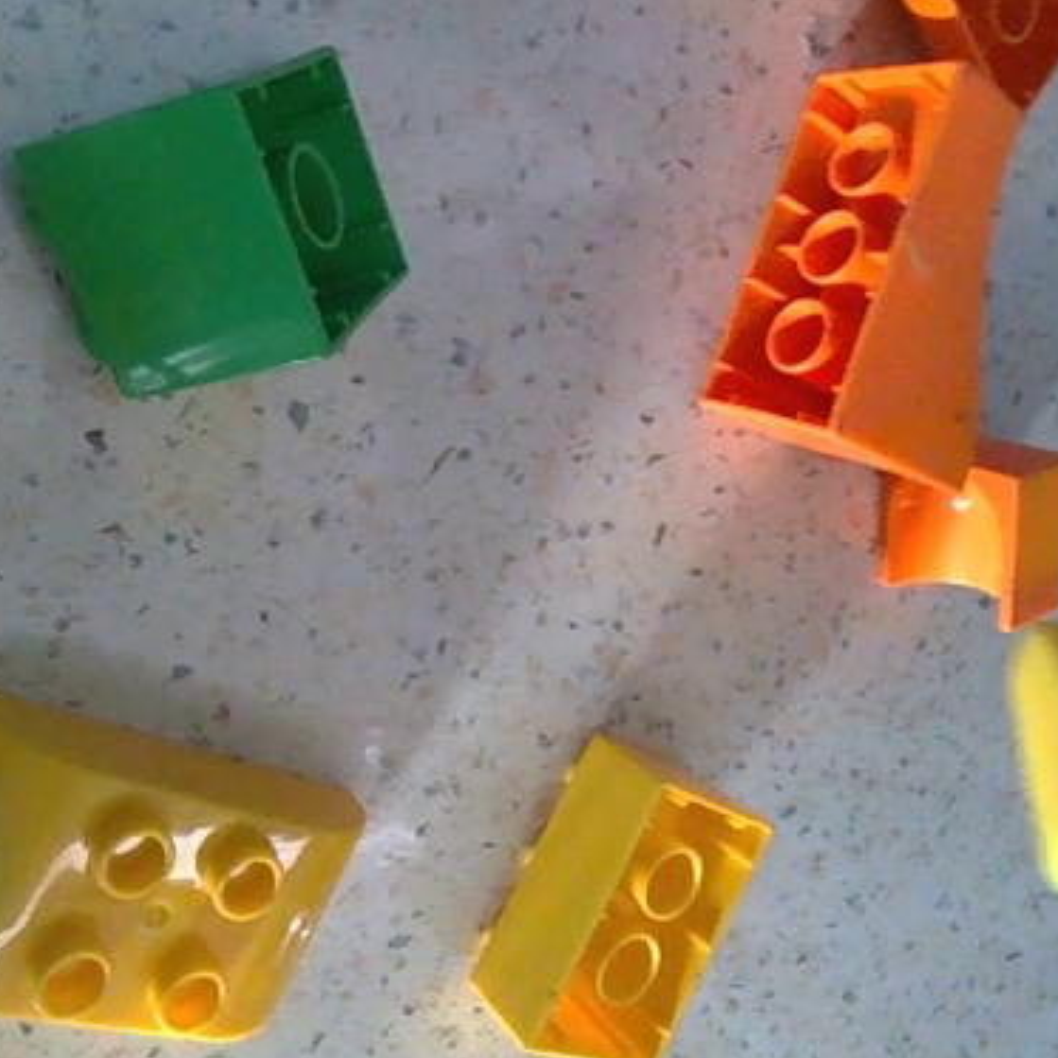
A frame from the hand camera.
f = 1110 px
Width of the yellow lego at pixel x=611, y=926 please. In millimeters, please.
Roughly 37 mm

Could you tell me whether the green lego at pixel x=214, y=222 would fit into a gap 86 mm wide?
Yep

Determine whether the green lego at pixel x=214, y=222 or the yellow lego at pixel x=611, y=926 is closer to the camera.
The green lego

Now find how far the green lego at pixel x=214, y=222 is from the yellow lego at pixel x=611, y=926. In millimeters, please.
Roughly 131 mm

